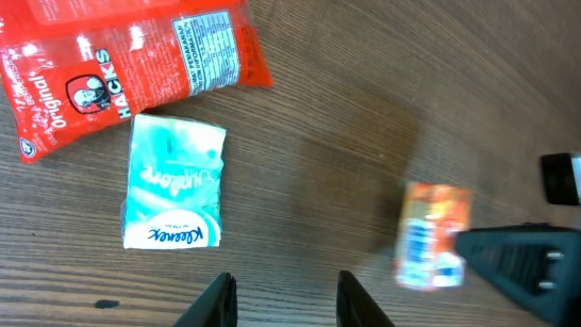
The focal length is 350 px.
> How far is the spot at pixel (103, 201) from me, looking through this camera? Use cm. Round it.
20 centimeters
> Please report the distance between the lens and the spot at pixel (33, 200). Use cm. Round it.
18 centimeters
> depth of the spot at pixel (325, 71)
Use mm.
262 millimeters
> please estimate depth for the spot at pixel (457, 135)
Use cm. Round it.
35 centimeters
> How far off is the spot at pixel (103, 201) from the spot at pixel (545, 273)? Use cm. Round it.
29 centimeters
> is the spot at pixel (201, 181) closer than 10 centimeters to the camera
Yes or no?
no
